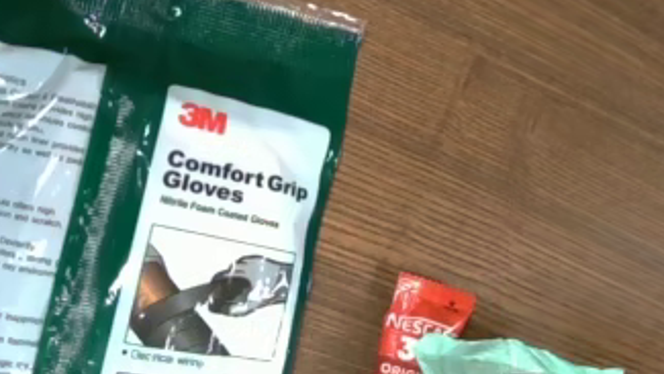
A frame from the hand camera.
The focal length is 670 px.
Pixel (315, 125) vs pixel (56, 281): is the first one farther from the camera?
Yes.

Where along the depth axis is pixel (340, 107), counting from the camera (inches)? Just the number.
9.9

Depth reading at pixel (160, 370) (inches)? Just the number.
8.5

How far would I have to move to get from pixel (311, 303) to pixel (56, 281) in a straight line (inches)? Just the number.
3.4

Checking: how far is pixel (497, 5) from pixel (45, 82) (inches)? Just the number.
6.9

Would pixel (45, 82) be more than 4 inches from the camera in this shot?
Yes.

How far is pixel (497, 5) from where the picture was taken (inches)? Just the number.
10.8

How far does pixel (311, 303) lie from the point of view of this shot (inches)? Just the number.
9.8

